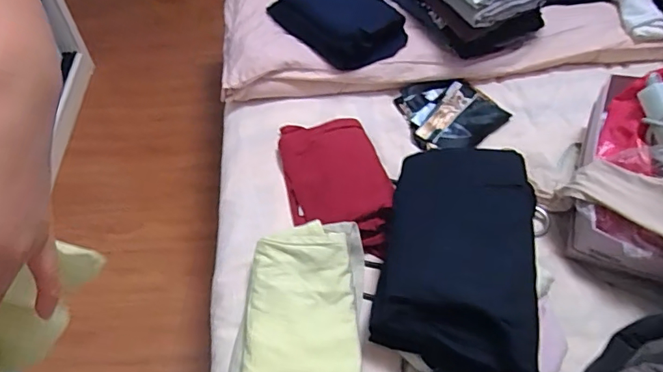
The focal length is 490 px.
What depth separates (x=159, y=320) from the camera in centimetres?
118.6

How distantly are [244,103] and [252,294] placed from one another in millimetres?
449

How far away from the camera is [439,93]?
0.988 meters

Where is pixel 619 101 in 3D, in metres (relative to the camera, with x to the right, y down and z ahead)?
(0.469, -0.137, 0.822)

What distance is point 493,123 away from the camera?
0.947 m

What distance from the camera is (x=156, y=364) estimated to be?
1107 mm

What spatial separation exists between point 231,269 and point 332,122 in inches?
12.68

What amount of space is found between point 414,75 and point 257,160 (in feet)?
1.208

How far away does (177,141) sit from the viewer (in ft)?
5.241

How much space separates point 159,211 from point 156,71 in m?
0.744

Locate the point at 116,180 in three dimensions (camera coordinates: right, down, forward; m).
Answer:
(-0.672, -0.017, 1.502)

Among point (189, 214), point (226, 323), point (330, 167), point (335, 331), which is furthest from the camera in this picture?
point (189, 214)

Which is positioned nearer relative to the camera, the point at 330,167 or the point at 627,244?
the point at 627,244

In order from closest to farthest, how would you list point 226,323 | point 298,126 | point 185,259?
point 226,323
point 298,126
point 185,259

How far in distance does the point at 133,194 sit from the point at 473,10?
3.488ft

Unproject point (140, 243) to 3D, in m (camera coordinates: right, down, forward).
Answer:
(-0.526, 0.159, 1.328)

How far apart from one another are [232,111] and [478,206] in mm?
536

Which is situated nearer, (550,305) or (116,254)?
(550,305)

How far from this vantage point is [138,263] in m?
1.291

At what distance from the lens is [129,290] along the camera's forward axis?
1.257 metres

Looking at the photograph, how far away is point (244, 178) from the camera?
883mm

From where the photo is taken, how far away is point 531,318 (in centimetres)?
56.4
